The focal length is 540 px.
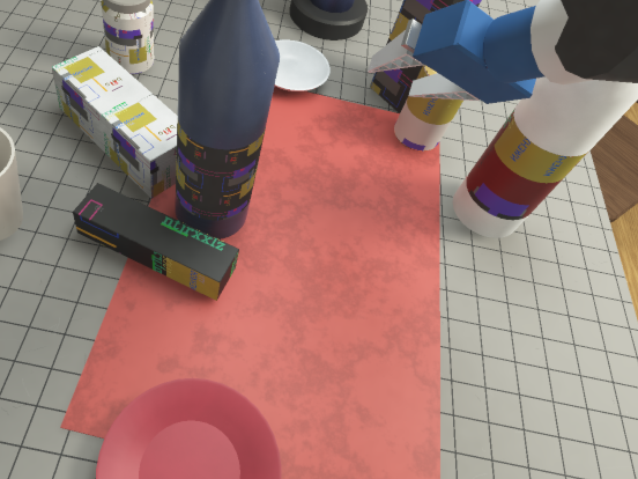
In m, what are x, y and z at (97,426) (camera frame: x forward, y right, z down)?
(0.485, -0.206, 0.173)

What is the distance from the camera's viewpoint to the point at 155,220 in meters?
0.57

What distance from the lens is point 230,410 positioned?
511 millimetres

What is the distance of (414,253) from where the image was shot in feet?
2.24

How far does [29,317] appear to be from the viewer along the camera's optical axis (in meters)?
0.52

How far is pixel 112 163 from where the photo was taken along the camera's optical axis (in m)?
0.65

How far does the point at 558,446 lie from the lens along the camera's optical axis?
1.943 feet

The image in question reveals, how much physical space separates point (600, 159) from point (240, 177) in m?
1.39

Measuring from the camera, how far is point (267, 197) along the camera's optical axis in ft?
2.23

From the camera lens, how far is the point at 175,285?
582mm

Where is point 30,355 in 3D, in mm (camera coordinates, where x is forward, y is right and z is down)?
(505, -284, 115)

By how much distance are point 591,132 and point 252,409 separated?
16.85 inches

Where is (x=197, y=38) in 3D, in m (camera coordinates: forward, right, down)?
(0.430, -0.100, -0.163)

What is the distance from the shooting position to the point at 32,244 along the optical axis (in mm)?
569

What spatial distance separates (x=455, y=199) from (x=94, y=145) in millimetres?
475
